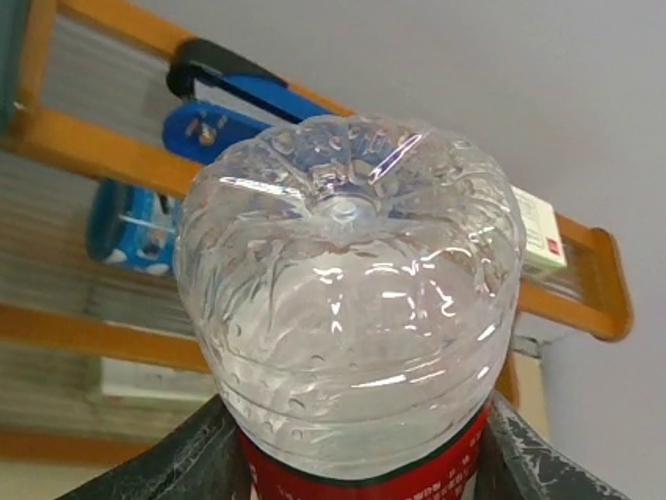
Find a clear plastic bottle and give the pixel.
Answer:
(353, 271)

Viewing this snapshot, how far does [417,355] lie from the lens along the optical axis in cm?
9.2

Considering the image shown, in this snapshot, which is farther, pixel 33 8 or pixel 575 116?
pixel 575 116

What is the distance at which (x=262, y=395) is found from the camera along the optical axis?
0.314ft

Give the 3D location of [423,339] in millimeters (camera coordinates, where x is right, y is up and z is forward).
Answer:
(13, -12, 92)

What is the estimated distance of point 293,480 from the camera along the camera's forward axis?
0.104m

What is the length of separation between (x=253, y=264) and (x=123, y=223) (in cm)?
34.3

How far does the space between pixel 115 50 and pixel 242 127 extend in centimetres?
9.0

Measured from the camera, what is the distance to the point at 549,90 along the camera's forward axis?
0.530m

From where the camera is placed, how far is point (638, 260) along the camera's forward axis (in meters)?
0.784

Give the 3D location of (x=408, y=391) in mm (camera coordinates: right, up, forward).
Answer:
(11, -20, 92)

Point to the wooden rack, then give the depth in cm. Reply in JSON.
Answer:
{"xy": [102, 152], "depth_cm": 32.8}

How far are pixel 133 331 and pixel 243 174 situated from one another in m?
0.361

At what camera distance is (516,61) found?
50.5 cm

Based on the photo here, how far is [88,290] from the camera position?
45.8cm

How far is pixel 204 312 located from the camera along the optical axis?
98mm

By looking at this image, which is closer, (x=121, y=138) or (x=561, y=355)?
(x=121, y=138)

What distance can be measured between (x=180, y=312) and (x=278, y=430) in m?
0.395

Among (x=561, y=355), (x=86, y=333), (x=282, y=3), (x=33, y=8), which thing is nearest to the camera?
(x=33, y=8)
